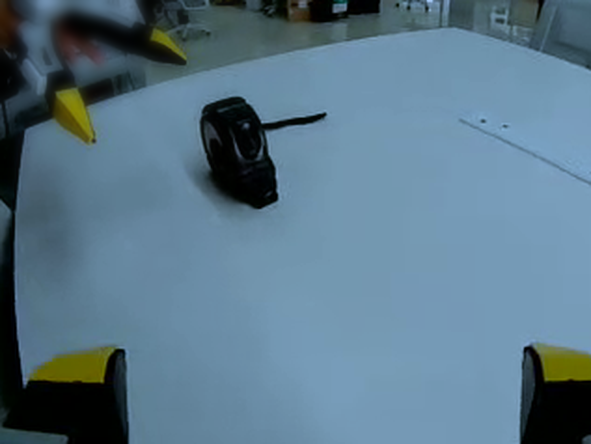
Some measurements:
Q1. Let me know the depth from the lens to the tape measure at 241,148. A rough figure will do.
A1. 36 cm

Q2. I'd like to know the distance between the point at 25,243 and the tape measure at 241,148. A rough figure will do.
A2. 25 cm

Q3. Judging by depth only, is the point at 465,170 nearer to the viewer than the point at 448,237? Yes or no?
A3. no

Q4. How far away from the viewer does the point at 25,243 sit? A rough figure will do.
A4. 34 cm

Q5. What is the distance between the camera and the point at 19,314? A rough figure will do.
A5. 27 cm

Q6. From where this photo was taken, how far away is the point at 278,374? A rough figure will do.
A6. 24 cm

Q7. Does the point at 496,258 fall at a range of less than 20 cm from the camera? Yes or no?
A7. no

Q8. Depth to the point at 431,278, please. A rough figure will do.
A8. 29 cm

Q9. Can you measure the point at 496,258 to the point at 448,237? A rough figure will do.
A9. 5 cm

